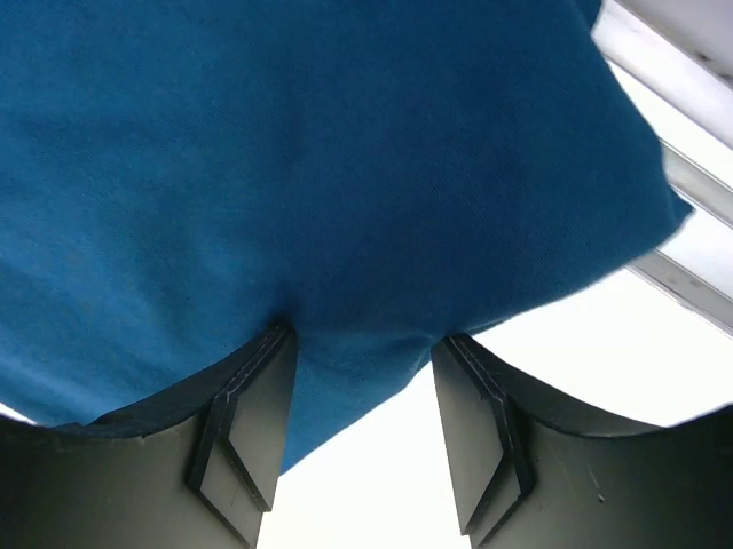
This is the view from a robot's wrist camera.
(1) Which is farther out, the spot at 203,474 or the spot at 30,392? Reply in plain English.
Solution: Between the spot at 30,392 and the spot at 203,474, the one that lies farther from the camera is the spot at 30,392.
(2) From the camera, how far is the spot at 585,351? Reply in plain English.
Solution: The picture puts the spot at 585,351 at a depth of 16.8 cm.
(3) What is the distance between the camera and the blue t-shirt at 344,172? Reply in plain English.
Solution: In this image, the depth of the blue t-shirt at 344,172 is roughly 12.7 cm.
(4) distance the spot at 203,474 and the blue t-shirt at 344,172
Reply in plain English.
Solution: The vector from the spot at 203,474 to the blue t-shirt at 344,172 has a length of 8.5 cm.
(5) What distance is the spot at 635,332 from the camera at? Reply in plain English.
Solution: The spot at 635,332 lies at roughly 16.4 cm from the camera.
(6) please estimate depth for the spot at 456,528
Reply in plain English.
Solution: The spot at 456,528 lies at roughly 21.1 cm from the camera.
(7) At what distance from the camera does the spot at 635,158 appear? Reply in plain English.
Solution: The spot at 635,158 is at a depth of 11.8 cm.
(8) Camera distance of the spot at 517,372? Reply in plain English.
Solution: The picture puts the spot at 517,372 at a depth of 9.8 cm.
